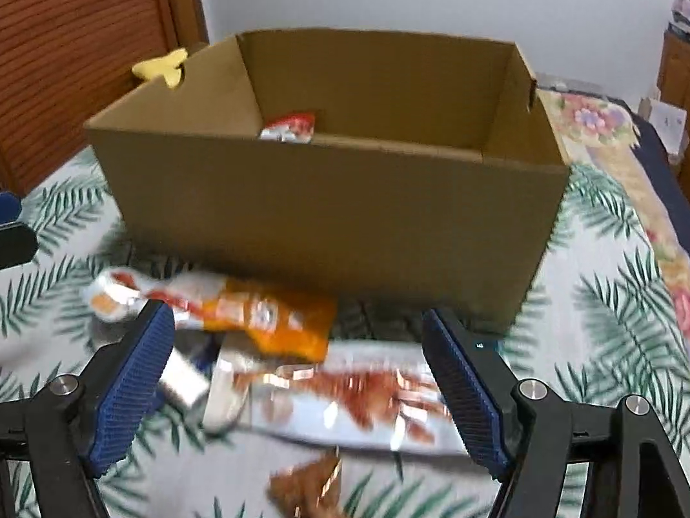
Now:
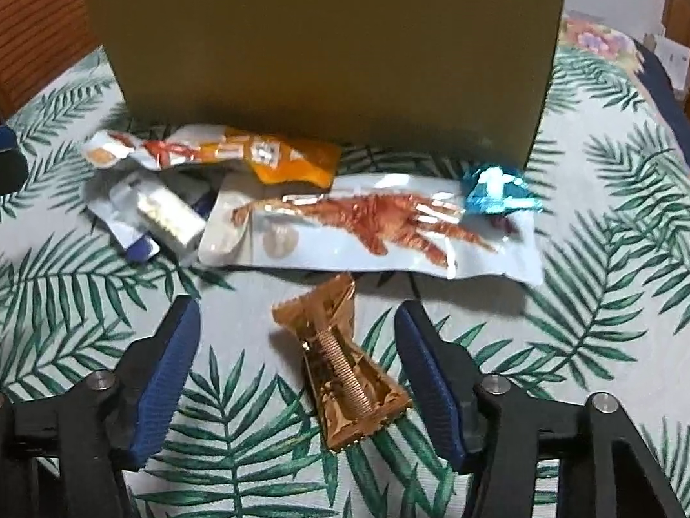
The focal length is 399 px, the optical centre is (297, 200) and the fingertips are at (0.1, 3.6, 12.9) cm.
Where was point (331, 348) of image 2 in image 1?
[318, 514]
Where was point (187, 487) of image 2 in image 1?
out of view
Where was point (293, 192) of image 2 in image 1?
[290, 362]
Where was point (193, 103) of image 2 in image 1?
[194, 242]
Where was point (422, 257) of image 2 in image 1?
[404, 435]
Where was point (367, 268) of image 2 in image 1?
[354, 443]
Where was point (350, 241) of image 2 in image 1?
[340, 415]
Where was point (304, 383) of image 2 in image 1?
out of view
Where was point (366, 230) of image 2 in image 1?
[355, 406]
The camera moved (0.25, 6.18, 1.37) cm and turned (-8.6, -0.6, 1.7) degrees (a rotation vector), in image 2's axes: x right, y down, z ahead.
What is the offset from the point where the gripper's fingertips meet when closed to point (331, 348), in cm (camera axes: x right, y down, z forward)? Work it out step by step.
In image 1: (318, 514)
Lens distortion: too large to triangulate
Depth by eye ≈ 13.9 cm
Right of the camera ≈ 1.3 cm
Down from the camera ≈ 5.4 cm
From the fingertips = (right, down, depth) - fingertips = (1.3, 5.4, 13.9) - (0.1, 3.6, 12.9) = (1.2, 1.8, 1.0) cm
If I closed now, would that point be between the fingertips? no
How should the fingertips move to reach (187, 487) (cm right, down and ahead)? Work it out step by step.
In image 1: out of view, so can't triangulate
Depth by eye ≈ 12.1 cm
Right of the camera ≈ -4.3 cm
Down from the camera ≈ 11.1 cm
From the fingertips = (right, down, depth) - fingertips = (-4.3, 11.1, 12.1) - (0.1, 3.6, 12.9) = (-4.4, 7.5, -0.8) cm
If I closed now, would that point be between the fingertips? no
